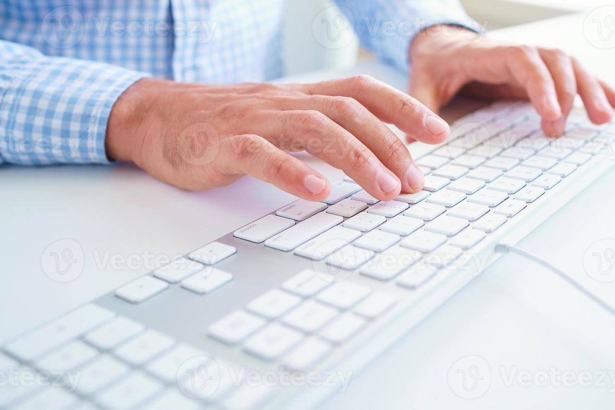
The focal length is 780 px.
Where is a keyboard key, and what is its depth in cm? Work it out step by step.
Pixel: (58, 331)
Opposite edges: (9, 354), (109, 310)
Size in pixels = sqrt((109 - 9)**2 + (354 - 310)**2) = 109 px
Physical size ~ 3.0 cm
Distance from the camera = focal length * physical size / size in pixels = 780 * 3.0 / 109 = 21.5 cm
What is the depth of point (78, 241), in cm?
27.1
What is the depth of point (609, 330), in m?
0.237
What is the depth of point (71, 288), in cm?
24.5
